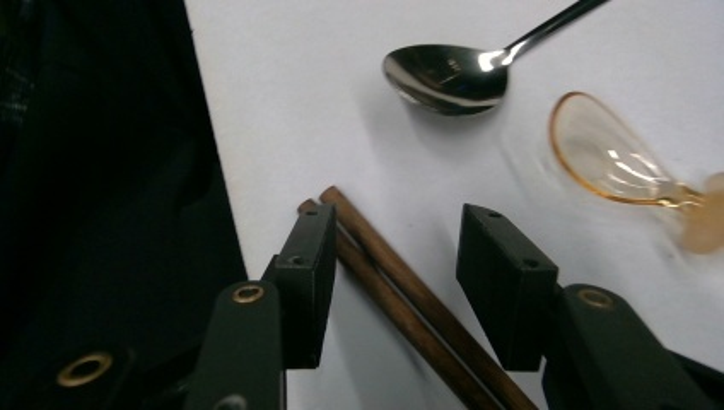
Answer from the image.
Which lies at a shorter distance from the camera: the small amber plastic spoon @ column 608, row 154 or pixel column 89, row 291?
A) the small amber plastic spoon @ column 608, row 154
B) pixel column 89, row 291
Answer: A
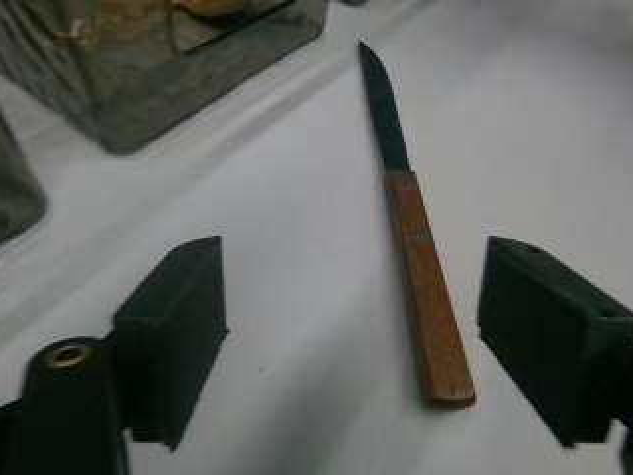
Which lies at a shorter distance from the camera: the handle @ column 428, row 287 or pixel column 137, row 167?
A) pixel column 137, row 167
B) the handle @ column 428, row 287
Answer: B
